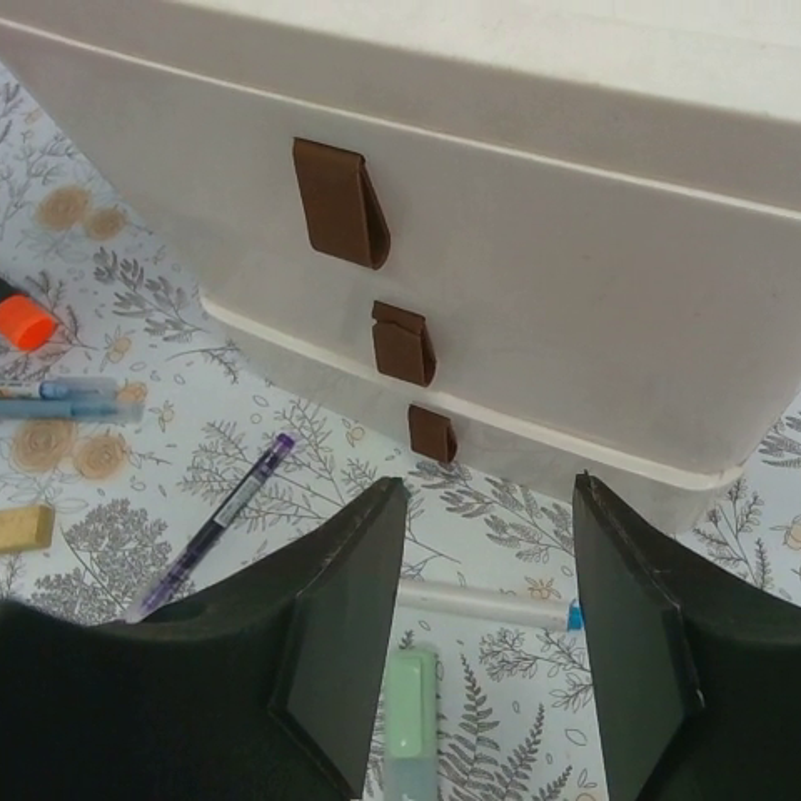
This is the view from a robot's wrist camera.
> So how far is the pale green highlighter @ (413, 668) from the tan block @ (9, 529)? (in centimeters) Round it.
Estimated: 23 centimeters.
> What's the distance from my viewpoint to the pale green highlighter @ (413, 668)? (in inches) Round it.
The depth is 12 inches.
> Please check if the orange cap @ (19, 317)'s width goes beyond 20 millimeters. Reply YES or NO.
YES
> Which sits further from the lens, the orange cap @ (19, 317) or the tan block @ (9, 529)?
The orange cap is the farther one.
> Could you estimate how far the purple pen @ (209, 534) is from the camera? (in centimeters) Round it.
Estimated at 35 centimeters.
